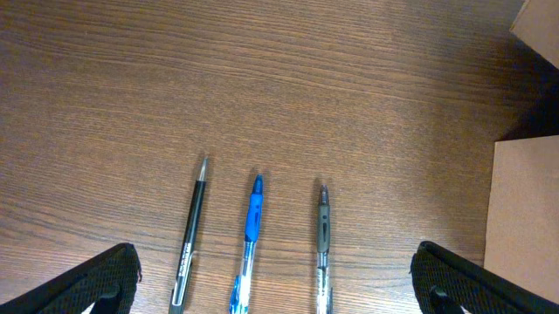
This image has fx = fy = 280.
In a horizontally flipped copy of this photo, which side of the grey pen @ (323, 223) would the black pen @ (185, 262) be on: left or right? Right
Suppose the planner mirrors the frame horizontally. Which side, right or left, holds the black pen @ (185, 262)? Right
